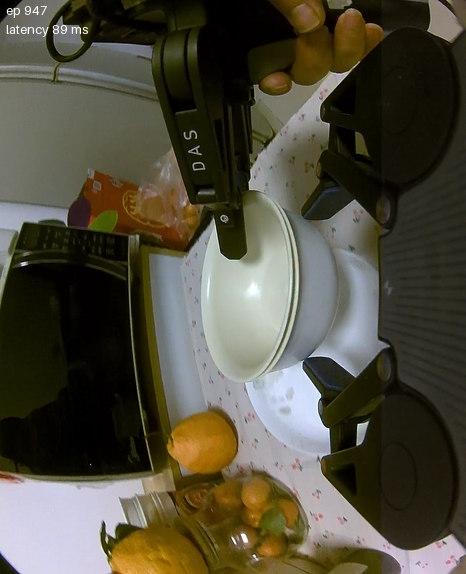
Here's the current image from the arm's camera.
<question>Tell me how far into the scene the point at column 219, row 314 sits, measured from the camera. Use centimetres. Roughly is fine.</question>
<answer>Looks like 19 cm.</answer>
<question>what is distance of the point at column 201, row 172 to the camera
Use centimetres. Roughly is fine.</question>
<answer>Depth: 11 cm.</answer>
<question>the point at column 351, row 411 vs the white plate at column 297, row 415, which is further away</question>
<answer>The white plate at column 297, row 415 is the more distant one.</answer>
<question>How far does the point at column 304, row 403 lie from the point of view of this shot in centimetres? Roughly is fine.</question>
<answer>22 cm.</answer>
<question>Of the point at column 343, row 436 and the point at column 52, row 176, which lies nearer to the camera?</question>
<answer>The point at column 343, row 436 sits closer.</answer>
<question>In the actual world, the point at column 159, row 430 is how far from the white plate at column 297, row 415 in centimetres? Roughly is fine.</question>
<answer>~27 cm</answer>
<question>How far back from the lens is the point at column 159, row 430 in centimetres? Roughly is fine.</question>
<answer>It's about 38 cm away.</answer>
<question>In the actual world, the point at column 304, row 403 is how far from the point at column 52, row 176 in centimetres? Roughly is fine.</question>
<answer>I get 91 cm.</answer>
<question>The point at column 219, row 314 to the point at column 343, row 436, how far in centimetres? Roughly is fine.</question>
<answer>Just about 13 cm.</answer>
